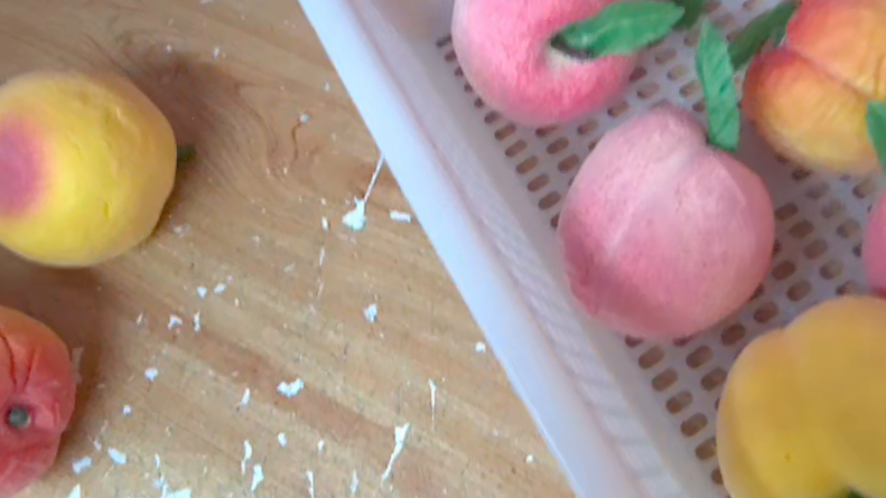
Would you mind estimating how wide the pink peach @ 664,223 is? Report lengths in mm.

about 69 mm

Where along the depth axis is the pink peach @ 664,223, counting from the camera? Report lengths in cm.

about 24.5 cm

